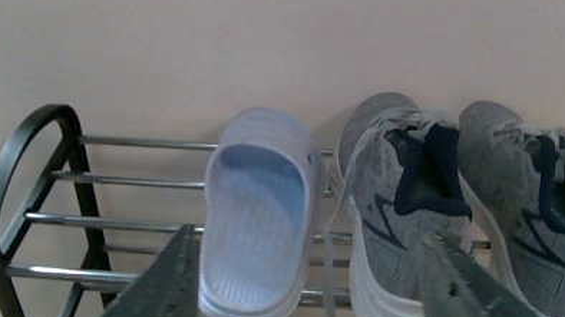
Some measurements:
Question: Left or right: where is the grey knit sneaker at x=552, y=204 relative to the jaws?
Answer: Right, as far as I can tell.

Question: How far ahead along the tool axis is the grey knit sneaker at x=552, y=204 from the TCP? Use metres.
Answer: Roughly 0.207 metres.

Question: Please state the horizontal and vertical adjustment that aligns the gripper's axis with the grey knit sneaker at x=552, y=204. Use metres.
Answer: The gripper should go 0.174 metres right and 0.159 metres down.

